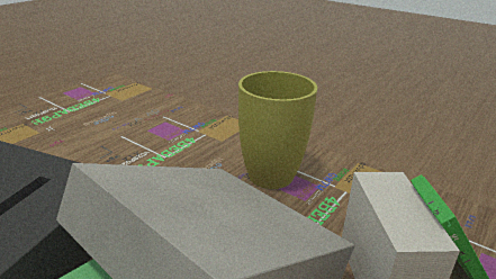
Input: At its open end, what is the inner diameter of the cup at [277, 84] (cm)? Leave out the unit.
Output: 5.9
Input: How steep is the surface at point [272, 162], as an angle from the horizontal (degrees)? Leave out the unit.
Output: 81
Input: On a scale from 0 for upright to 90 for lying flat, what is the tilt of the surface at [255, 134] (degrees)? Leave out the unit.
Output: 3
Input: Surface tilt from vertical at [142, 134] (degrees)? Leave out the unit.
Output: 90
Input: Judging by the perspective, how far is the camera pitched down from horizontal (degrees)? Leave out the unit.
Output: 29
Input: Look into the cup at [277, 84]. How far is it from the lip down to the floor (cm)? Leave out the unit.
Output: 8.7
